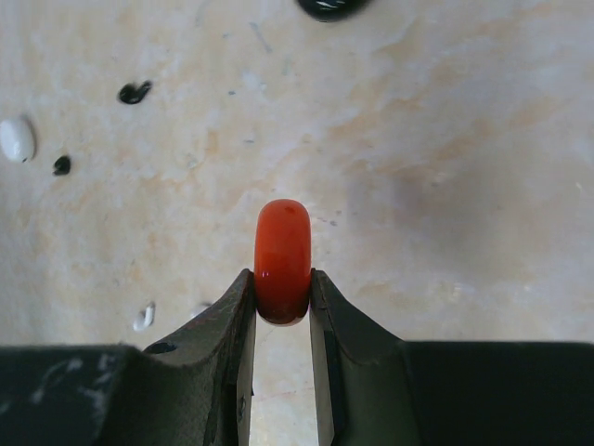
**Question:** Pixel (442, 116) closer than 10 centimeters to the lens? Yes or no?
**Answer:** no

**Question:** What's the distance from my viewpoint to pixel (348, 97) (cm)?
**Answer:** 19.4 centimeters

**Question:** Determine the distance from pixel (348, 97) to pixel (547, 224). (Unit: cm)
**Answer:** 11.3 centimeters

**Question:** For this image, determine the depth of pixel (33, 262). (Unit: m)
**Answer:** 0.464 meters

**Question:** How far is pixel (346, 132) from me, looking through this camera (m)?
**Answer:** 0.199 meters

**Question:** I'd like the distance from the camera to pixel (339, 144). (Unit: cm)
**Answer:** 20.3 centimeters

